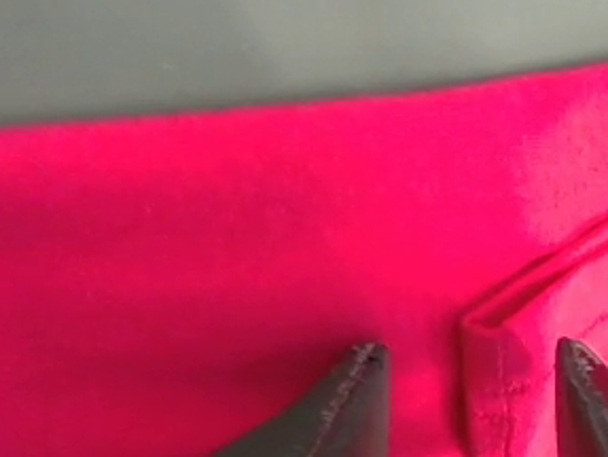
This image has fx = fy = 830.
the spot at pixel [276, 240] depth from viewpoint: 13.1cm
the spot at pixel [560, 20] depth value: 16.1cm
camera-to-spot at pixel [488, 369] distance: 14.9cm
